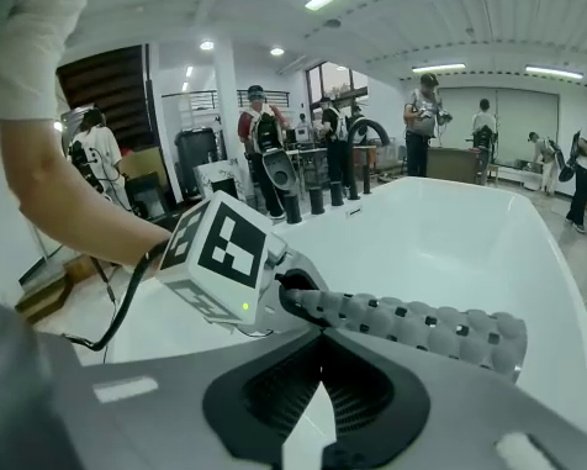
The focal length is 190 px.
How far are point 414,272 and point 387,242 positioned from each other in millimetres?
259

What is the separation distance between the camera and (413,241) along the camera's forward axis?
1.009 metres

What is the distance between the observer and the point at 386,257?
85.2 cm

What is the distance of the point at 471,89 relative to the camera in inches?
106.28

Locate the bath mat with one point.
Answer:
(432, 326)

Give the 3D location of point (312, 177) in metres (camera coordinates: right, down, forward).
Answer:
(0.340, -1.087, 3.369)

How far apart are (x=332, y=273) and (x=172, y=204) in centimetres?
253.7

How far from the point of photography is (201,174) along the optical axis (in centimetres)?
190.1

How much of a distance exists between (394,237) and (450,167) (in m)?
1.197

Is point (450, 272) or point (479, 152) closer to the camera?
point (450, 272)

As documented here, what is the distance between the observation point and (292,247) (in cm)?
52.0

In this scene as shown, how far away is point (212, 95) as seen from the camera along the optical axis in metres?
6.707

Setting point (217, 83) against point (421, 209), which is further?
point (217, 83)

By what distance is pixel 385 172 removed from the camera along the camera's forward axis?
412.7 centimetres

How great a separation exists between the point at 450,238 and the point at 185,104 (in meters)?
4.376

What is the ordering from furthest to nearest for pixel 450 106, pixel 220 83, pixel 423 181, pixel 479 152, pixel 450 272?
pixel 450 106
pixel 220 83
pixel 479 152
pixel 423 181
pixel 450 272

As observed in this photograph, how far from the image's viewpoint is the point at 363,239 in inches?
27.82

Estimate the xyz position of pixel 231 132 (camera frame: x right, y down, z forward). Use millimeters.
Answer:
(-877, -1380, 2337)
